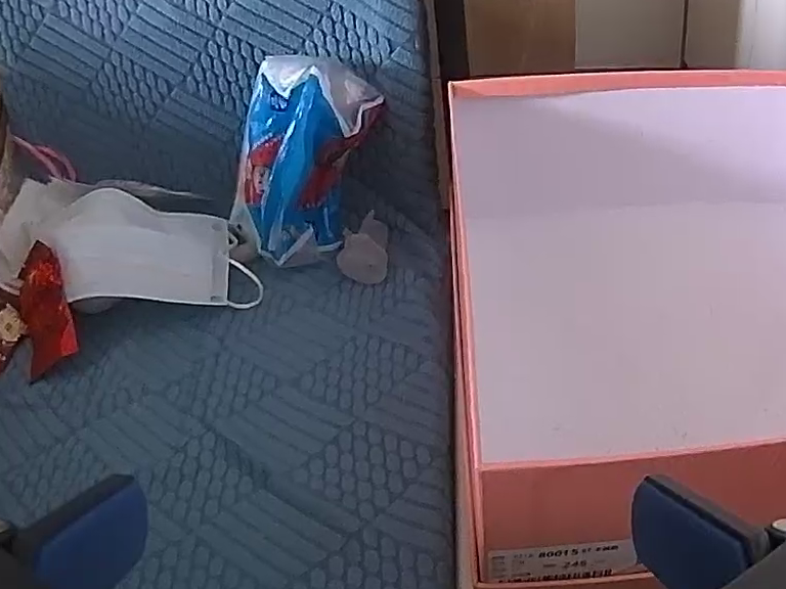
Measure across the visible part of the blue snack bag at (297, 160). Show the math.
Real size ≈ 7.6 cm
Endpoints: (242, 144), (341, 174)
Size in the image = √((341 - 242)² + (174 - 144)²) = 103 px
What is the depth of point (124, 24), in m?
0.530
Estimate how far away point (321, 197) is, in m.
0.556
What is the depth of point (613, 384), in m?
0.447
